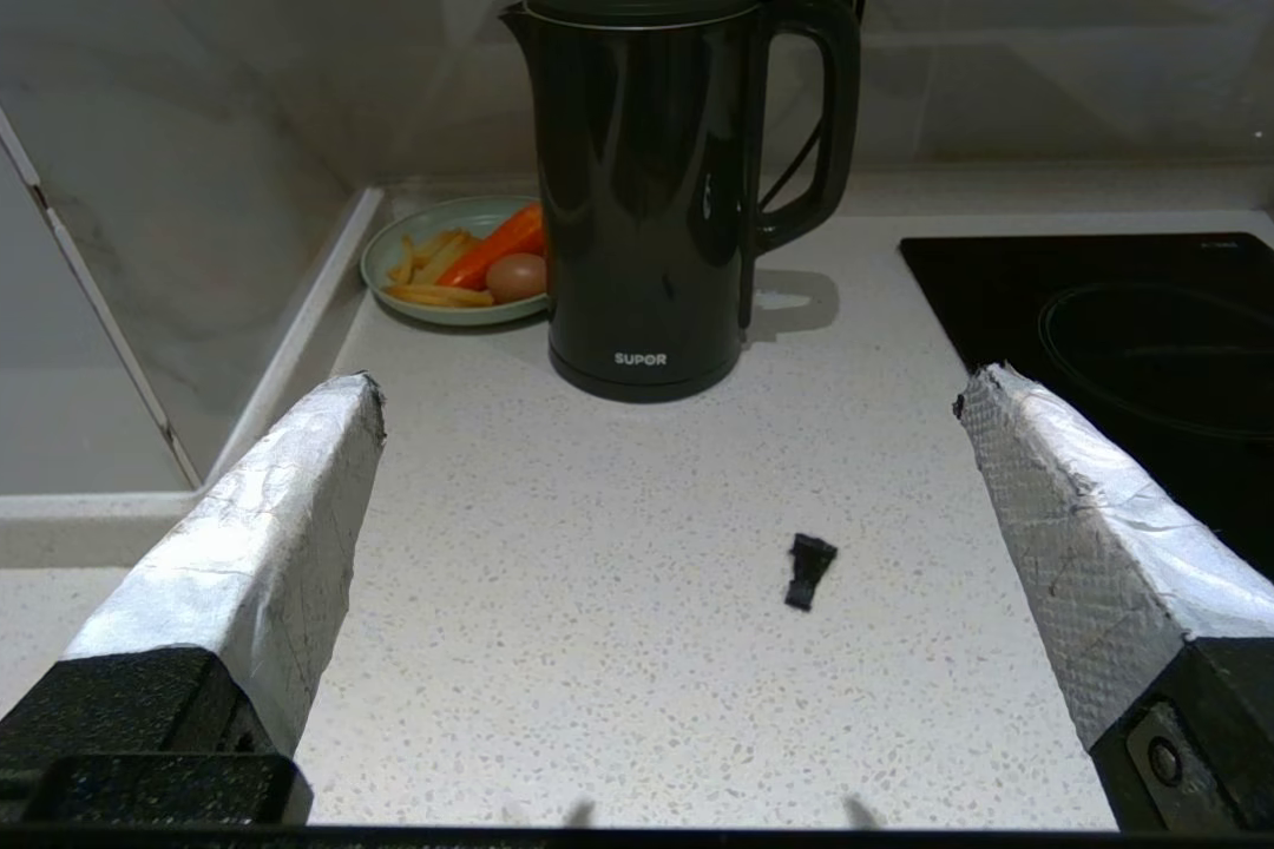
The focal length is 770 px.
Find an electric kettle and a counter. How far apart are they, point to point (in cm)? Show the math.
Electric kettle: pixel (642, 201), depth ~ 44.0 cm
Counter: pixel (580, 660), depth ~ 37.8 cm
Gap across the image ~ 24.7 cm
Depth gap = 44.0 - 37.8 = 6.2 cm
Total distance = sqrt(gap across the image**2 + depth gap**2) = sqrt(24.7**2 + 6.2**2) = 25.5 cm
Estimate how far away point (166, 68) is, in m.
0.39
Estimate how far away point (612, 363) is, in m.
0.51
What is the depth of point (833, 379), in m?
0.54
